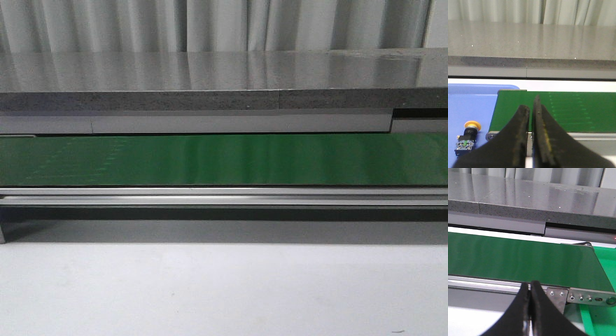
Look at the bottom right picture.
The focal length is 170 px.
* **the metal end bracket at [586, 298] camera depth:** 10.9 inches.
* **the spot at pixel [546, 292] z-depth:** 11.1 inches.
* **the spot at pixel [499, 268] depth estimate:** 11.9 inches.
